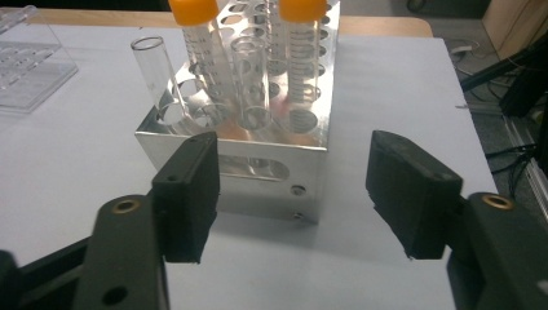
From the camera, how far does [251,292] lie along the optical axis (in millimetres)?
162

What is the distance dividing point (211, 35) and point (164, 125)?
5.3cm

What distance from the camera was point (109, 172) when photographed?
22.9 centimetres

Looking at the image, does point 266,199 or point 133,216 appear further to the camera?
point 266,199

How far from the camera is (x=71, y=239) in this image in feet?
0.63

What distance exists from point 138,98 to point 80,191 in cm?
11.6

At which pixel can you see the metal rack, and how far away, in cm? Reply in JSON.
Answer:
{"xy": [259, 169], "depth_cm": 15.8}

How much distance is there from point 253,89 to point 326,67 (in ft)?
0.16

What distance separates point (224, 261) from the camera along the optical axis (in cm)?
17.5

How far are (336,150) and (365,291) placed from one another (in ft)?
0.35

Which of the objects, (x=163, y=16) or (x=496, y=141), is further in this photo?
(x=496, y=141)

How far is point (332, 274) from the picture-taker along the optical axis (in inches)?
6.51

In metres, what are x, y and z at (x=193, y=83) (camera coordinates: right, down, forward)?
(-0.051, -0.045, 0.177)

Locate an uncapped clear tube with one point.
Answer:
[155, 71]

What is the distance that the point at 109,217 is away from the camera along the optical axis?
65mm

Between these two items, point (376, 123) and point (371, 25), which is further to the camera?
point (371, 25)

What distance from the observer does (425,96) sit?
0.877 ft

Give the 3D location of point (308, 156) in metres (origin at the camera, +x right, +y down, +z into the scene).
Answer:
(0.017, 0.001, 0.138)

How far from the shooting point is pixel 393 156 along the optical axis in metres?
0.09
